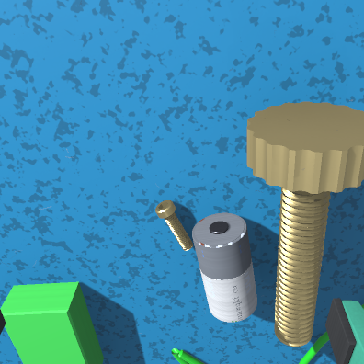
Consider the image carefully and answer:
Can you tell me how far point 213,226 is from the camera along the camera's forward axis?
183 mm

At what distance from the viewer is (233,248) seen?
0.568ft

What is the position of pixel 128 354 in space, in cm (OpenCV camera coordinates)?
(-3.4, 11.0, 25.3)

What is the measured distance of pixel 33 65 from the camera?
0.162m

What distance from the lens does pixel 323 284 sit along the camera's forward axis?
0.705 ft

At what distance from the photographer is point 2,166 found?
18.7cm

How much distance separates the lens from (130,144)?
0.177m

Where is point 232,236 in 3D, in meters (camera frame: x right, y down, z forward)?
(0.023, 0.025, 0.175)

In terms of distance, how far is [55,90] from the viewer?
16.7 cm

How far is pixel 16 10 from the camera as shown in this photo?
0.152 meters

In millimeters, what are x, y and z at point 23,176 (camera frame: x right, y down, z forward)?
(-74, -2, 189)

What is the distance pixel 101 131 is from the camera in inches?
6.89
